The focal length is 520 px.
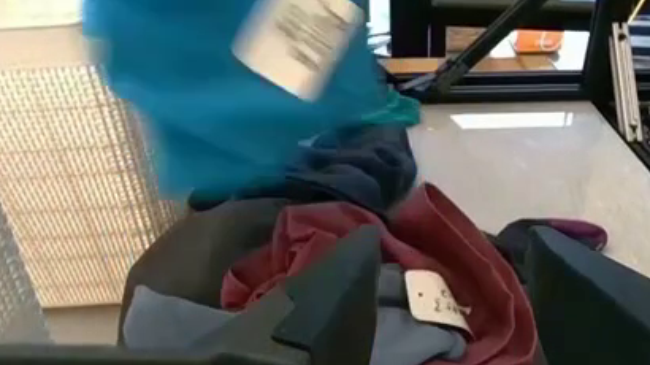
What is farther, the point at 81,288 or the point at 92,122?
the point at 81,288

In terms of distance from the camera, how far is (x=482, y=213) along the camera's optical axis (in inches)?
19.08

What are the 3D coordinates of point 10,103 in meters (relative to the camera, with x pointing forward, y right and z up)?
(0.309, -0.175, 0.045)

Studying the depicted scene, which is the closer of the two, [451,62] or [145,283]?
[145,283]

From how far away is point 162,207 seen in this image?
0.377 m

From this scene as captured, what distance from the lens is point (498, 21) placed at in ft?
2.040

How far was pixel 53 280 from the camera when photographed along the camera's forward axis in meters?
0.401

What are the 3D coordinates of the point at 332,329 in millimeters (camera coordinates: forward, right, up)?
(67, 1, -19)

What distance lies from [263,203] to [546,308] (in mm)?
266

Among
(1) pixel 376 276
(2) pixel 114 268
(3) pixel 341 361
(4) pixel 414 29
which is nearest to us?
(3) pixel 341 361

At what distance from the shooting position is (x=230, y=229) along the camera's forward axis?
0.326m

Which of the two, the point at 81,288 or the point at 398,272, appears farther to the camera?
the point at 81,288

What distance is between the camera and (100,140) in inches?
12.79

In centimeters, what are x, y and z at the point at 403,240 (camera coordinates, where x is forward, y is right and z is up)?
(33.3, 5.2, -3.8)

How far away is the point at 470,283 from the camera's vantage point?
0.305 m

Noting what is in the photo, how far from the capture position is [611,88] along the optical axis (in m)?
0.632

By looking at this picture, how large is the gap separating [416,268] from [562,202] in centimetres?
25.6

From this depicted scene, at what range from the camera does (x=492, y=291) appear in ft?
0.977

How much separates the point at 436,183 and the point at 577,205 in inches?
5.63

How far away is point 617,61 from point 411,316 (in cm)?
50.4

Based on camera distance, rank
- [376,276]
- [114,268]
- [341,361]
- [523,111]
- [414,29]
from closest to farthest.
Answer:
[341,361] → [376,276] → [114,268] → [523,111] → [414,29]

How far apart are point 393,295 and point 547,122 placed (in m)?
0.425

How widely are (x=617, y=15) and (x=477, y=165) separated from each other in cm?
27.9
